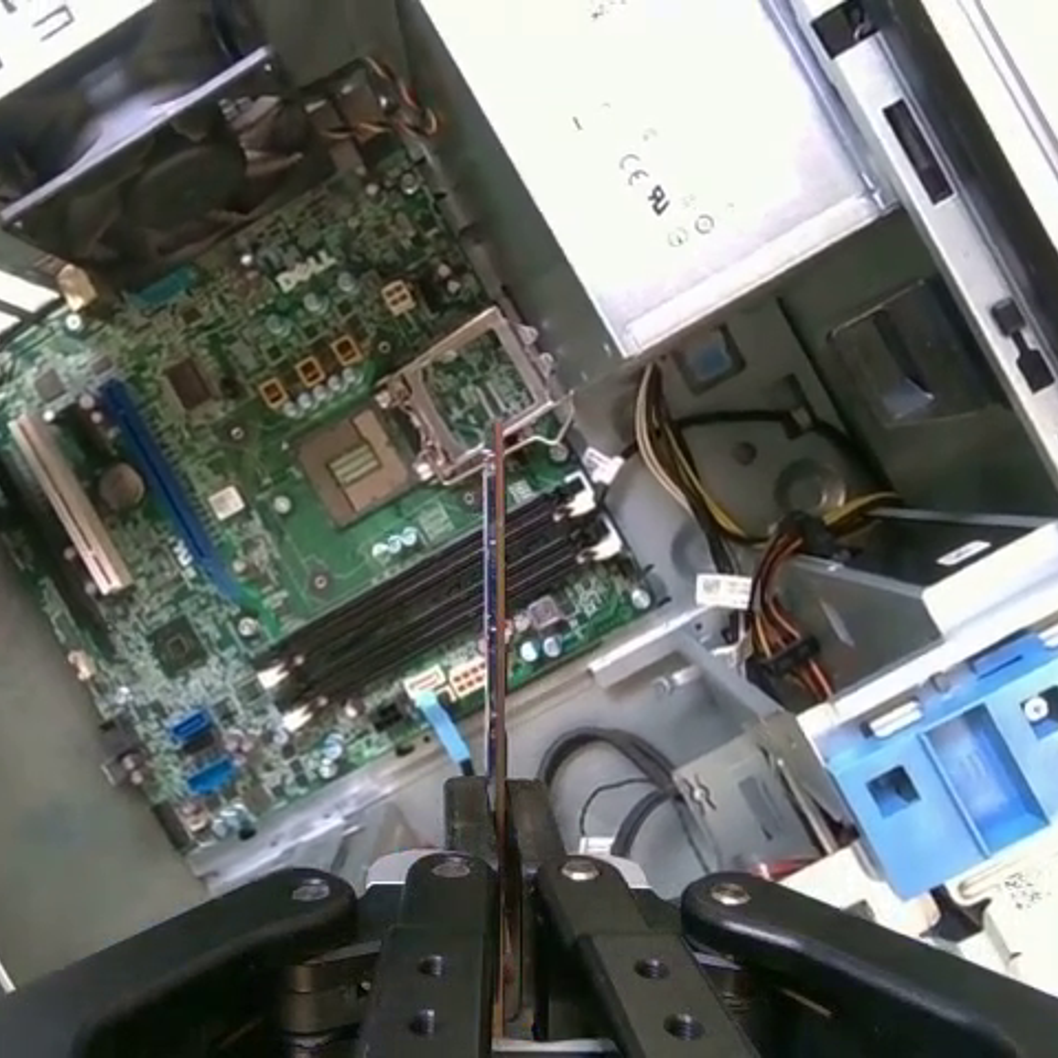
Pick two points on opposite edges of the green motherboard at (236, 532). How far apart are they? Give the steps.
True size ≈ 24.3 cm
Edge pixels: (54, 624), (543, 379)
Apparent size = √((543 - 54)² + (624 - 379)²) = 547 px
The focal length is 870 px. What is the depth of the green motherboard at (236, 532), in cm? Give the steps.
Distance from the camera = focal length × true size / apparent size = 870 × 24.3 / 547 = 38.6 cm
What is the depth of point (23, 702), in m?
0.355
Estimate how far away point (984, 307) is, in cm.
21.5
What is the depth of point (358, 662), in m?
0.379
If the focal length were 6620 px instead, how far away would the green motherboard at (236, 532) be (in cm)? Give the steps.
Distance from the camera = focal length × true size / apparent size = 6620 × 24.3 / 547 = 294.1 cm
